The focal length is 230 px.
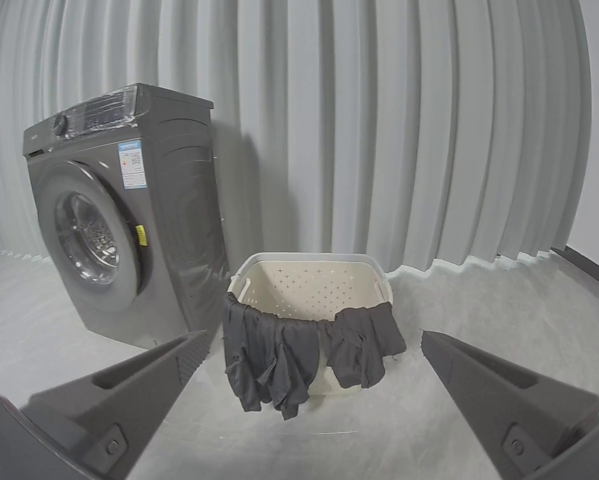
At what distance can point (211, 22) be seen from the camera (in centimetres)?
67.3

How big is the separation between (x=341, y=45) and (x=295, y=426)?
52.41 inches

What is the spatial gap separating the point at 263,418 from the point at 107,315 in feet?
2.099

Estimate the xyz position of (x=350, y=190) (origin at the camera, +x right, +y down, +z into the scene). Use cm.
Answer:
(22.1, -21.6, 98.2)

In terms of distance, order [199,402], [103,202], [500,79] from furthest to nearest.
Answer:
[500,79]
[199,402]
[103,202]

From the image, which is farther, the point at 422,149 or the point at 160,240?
the point at 422,149

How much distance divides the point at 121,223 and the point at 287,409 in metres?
0.572

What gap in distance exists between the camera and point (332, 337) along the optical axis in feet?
1.503

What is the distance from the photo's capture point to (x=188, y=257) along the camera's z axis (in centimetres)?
64.8

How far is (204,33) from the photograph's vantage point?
0.704m

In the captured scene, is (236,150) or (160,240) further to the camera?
(236,150)

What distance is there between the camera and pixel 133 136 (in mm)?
418

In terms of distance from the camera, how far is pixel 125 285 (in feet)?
1.802

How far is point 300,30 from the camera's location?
725 millimetres

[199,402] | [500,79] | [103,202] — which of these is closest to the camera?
[103,202]

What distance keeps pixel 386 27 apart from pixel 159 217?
1116 millimetres

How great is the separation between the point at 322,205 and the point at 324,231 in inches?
5.30

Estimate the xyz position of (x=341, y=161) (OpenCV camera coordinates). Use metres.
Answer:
(0.183, -0.344, 0.962)

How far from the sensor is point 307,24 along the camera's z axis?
695 millimetres

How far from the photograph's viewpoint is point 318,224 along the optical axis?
1.036 meters

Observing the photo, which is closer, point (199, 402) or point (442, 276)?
point (199, 402)

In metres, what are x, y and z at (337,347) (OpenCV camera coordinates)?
(0.077, 0.225, 0.457)

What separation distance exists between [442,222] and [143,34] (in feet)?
5.786
